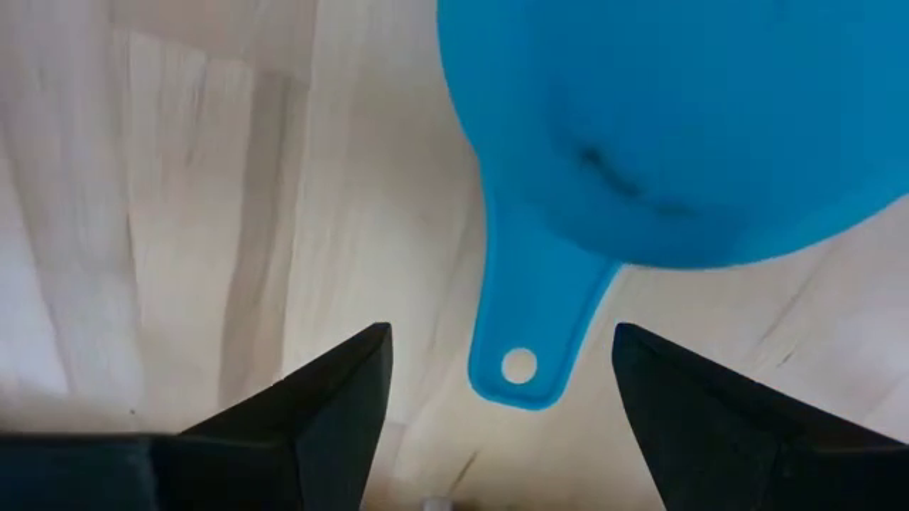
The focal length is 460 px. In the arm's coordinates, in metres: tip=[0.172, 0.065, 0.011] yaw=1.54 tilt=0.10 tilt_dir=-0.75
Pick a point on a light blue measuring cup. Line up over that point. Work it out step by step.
Light blue measuring cup: at (686, 127)
Spot straight below the gripper: (499, 303)
Gap right in the image ≈ 0.041 m
Gap up in the image ≈ 0.047 m
Image right, in the arm's axes = (cos(yaw), sin(yaw)) = (cos(1.54), sin(1.54)) = (0.031, 1.000)
Image up, in the arm's axes = (-sin(yaw), cos(yaw)) = (-1.000, 0.031)
Move = gap right × image right + gap up × image up = 0.041 × (0.031, 1.000) + 0.047 × (-1.000, 0.031) = (-0.046, 0.042) m
Target = tip + move = (0.172, 0.065) + (-0.046, 0.042) = (0.126, 0.107) m
Length of the move = √((-0.046)² + 0.042²) = 0.062 m
Lined up before moving (within 0.02 m)? 0.062 ≥ 0.02, so no
